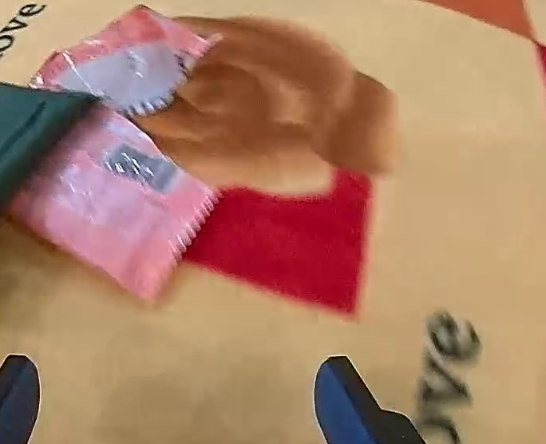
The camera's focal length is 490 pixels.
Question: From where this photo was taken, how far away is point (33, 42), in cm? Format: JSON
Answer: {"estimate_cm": 22.1}

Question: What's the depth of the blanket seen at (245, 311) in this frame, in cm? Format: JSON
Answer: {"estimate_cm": 14.7}

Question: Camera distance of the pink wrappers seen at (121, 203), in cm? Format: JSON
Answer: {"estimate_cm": 15.4}

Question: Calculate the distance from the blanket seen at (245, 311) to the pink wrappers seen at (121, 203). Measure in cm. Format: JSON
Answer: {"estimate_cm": 5.3}

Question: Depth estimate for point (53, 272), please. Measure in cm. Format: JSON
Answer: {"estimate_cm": 15.1}

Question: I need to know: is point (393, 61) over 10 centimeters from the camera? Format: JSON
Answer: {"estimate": true}

